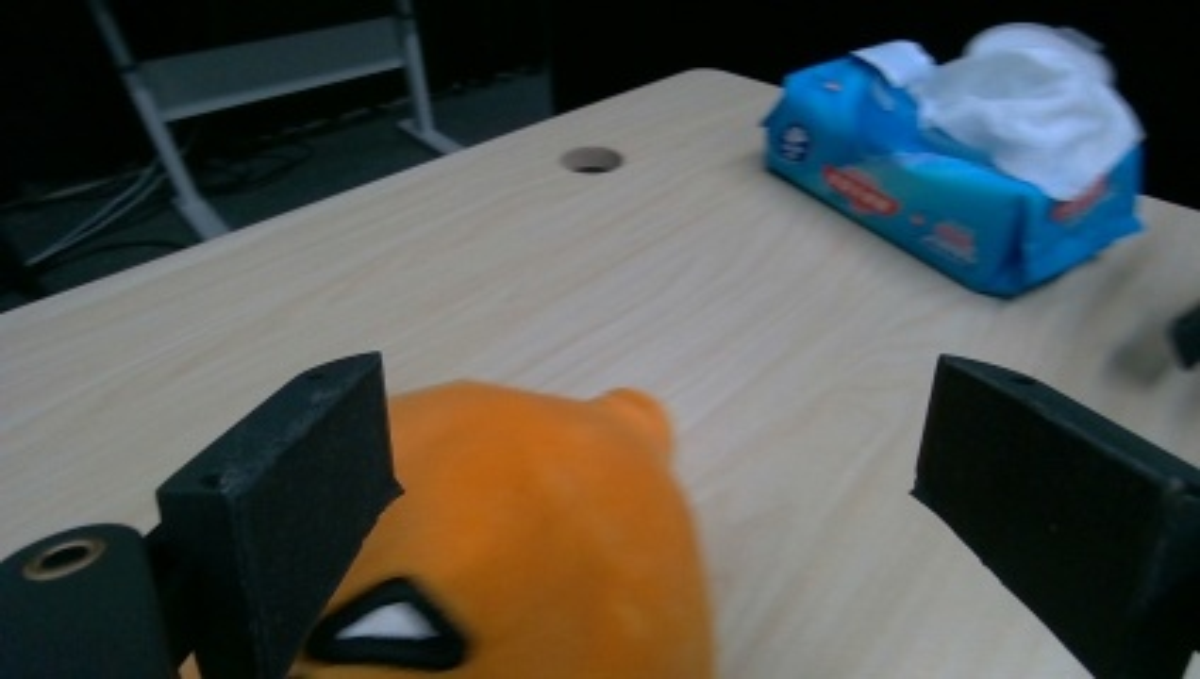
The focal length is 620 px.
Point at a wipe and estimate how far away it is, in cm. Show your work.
Pixel: (1023, 100)
Edges: (960, 59), (1128, 152)
Apparent size = √((1128 − 960)² + (152 − 59)²) = 192 px
Real size ≈ 10.4 cm
Distance = focal length × real size / apparent size = 620 × 10.4 / 192 = 33.6 cm
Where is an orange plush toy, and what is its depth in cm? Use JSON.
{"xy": [527, 572], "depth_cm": 12.6}
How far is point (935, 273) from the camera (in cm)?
36.6
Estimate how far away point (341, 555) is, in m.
0.079
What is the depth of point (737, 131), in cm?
52.1
